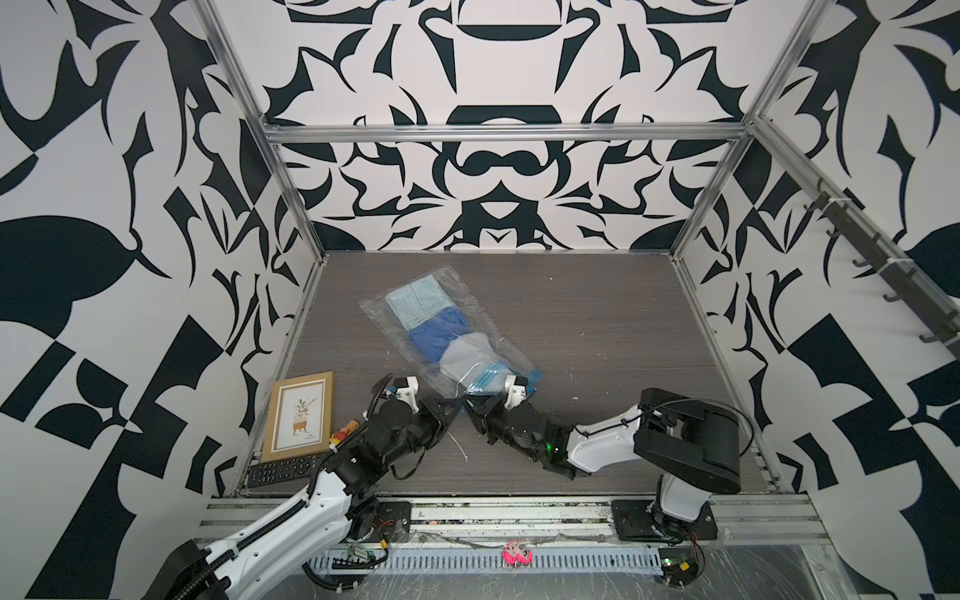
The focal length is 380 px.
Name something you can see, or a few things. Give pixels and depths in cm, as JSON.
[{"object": "green circuit board", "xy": [680, 567], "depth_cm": 71.7}, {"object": "pink toy on rail", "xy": [513, 553], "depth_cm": 71.2}]
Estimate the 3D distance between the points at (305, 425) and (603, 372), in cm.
73.5
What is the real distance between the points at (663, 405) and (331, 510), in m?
0.488
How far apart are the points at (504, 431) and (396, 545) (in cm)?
30.0
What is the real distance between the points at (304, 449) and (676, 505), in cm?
73.9
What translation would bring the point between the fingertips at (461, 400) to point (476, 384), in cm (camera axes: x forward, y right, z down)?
0.8, 3.1, -3.3
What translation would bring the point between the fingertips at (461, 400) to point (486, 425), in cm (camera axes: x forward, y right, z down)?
-8.8, 5.2, 2.5
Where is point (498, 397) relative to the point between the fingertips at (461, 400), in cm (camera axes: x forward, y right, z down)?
-7.3, 7.7, -2.6
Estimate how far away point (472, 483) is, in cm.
80.6
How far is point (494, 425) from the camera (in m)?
0.737
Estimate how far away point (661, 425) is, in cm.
52.3
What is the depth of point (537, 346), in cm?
100.2
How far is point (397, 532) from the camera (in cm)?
73.7
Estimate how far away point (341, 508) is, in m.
0.570
